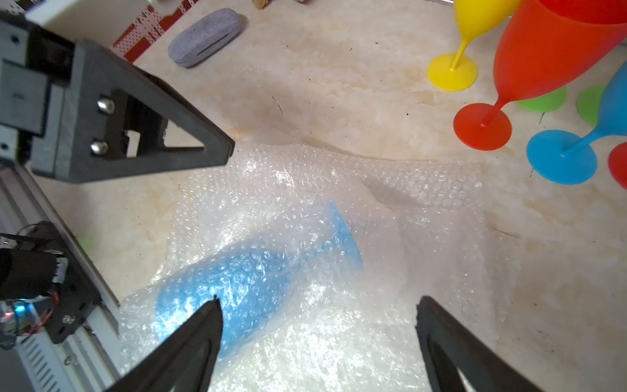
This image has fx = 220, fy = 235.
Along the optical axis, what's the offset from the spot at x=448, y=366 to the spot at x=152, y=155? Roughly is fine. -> 54 mm.
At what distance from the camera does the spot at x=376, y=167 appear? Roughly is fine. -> 326 mm.
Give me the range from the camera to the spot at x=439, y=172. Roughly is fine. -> 308 mm.
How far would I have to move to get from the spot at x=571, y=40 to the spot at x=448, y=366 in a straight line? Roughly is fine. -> 244 mm.
